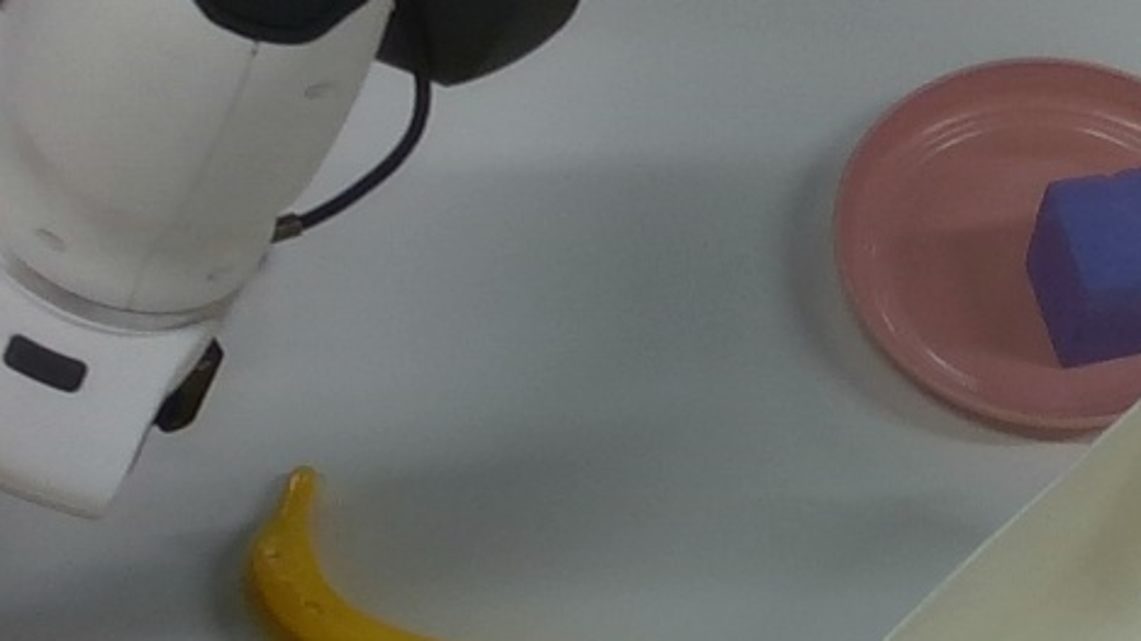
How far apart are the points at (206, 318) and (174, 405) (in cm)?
15.6
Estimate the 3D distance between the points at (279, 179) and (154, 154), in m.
0.034
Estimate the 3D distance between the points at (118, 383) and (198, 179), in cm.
8.5
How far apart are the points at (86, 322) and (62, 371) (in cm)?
1.5
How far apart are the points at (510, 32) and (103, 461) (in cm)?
17.2
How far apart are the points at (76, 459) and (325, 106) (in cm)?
13.0
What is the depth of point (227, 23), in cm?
51.1
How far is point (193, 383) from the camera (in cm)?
76.2
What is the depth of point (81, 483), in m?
0.604
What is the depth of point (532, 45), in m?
0.653
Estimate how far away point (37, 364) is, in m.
0.601
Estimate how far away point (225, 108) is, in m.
0.528
